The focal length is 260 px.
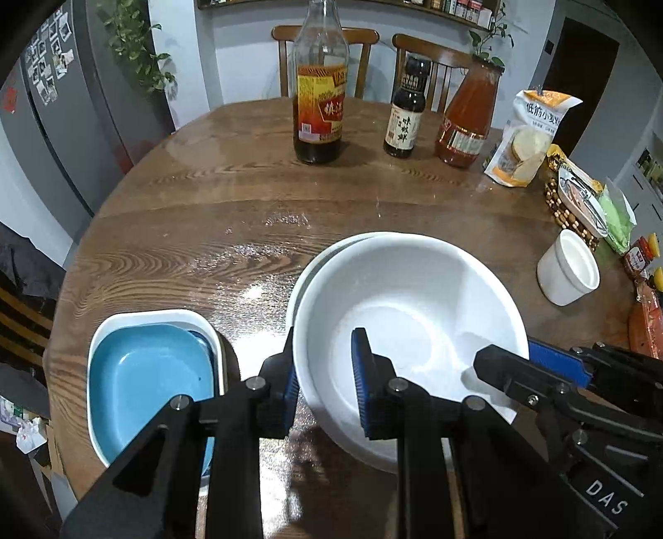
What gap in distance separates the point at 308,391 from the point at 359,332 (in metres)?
0.04

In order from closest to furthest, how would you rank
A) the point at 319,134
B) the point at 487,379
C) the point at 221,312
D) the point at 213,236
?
the point at 487,379, the point at 221,312, the point at 213,236, the point at 319,134

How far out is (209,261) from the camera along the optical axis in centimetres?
23.1

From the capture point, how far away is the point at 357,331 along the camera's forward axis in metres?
0.12

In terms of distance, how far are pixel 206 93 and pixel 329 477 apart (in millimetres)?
1388

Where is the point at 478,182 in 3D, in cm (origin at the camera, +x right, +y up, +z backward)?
(22.8, 13.9, -33.3)

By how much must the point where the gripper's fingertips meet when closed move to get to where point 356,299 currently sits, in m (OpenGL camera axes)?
(0.013, 0.019, -0.010)

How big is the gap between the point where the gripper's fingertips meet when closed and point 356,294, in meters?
0.03

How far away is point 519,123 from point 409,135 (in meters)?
0.18

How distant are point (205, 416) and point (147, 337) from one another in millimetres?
149

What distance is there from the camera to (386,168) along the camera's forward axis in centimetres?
32.3

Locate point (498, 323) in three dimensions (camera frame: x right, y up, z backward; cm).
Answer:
(8.7, -2.8, -11.2)

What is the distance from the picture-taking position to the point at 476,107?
0.829 feet

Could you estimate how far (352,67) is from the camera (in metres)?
0.90

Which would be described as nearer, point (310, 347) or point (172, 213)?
point (310, 347)

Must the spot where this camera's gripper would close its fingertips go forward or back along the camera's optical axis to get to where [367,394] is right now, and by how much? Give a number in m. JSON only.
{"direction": "back", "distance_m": 0.056}

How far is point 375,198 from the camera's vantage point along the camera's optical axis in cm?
28.9

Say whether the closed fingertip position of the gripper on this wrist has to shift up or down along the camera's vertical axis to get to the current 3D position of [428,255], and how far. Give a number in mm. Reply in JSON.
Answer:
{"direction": "up", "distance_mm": 43}

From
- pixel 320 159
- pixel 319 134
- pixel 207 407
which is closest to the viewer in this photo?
pixel 207 407

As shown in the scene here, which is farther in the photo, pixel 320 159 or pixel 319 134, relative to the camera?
pixel 320 159

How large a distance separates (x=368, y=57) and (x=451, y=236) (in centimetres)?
99.2

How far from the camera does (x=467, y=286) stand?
0.13 m

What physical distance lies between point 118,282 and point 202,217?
0.419 feet

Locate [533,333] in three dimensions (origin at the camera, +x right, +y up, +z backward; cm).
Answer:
(22.1, -6.8, -21.0)

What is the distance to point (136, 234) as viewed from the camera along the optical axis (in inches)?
9.63

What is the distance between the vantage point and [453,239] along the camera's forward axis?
0.870ft

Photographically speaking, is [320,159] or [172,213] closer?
[172,213]
